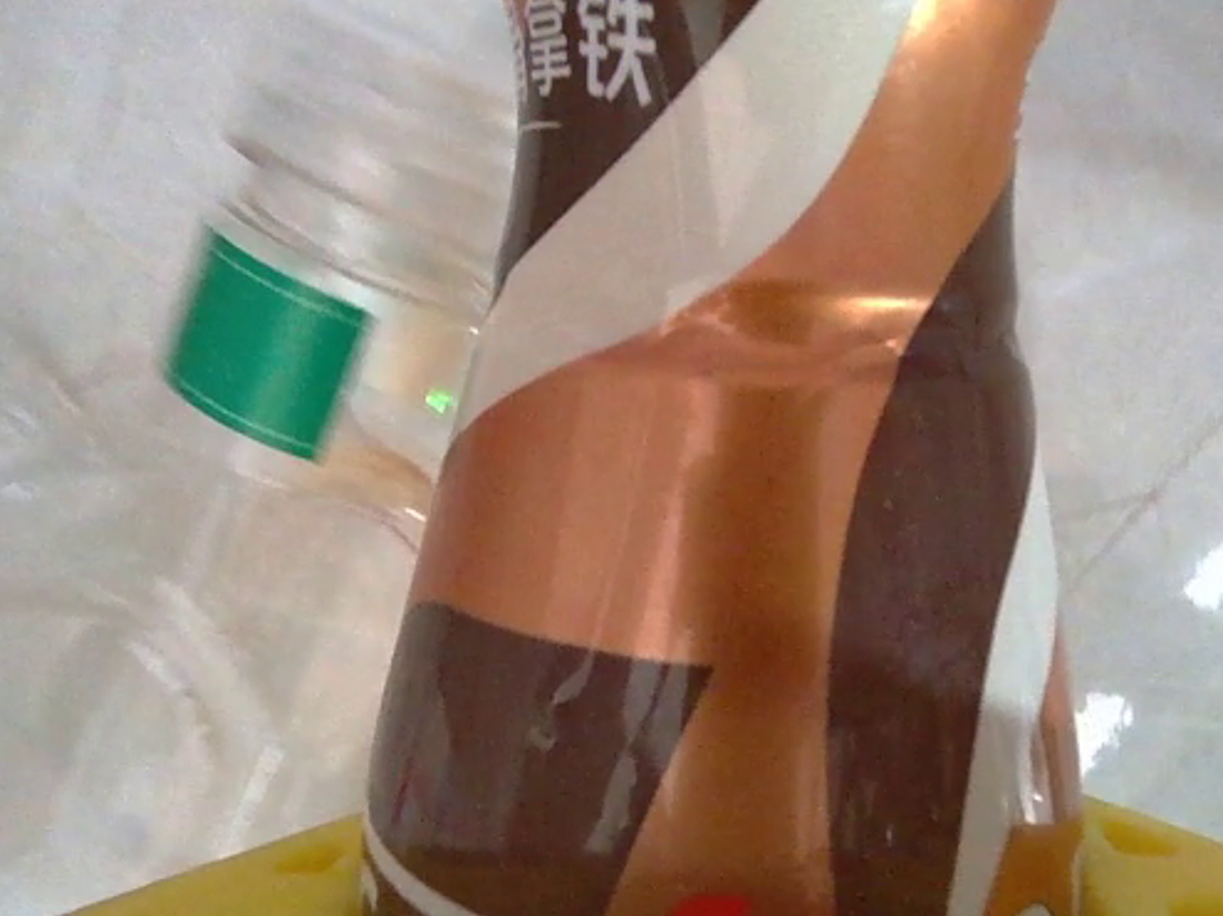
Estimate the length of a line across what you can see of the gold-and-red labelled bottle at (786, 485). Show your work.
Physical size ≈ 4.1 cm
Edge pixels: (439, 485), (1043, 485)
Size in the image = 1043 - 439 = 604 px
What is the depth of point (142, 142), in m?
0.159
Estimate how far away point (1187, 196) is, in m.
0.127
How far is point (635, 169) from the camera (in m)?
0.062
